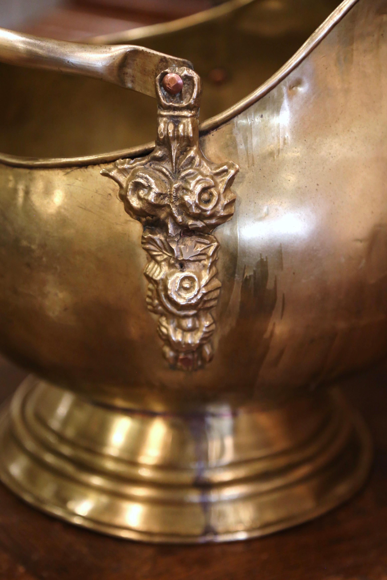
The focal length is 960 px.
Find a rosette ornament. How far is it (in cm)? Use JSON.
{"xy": [180, 221], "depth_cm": 40.5}
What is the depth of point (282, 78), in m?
0.41
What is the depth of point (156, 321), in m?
0.43
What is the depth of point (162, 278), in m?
0.41
